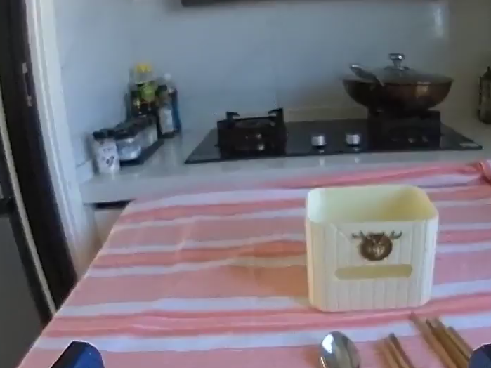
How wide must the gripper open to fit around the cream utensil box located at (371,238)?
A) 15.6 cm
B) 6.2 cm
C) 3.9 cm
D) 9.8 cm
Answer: A
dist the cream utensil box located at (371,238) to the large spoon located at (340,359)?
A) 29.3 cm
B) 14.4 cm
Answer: B
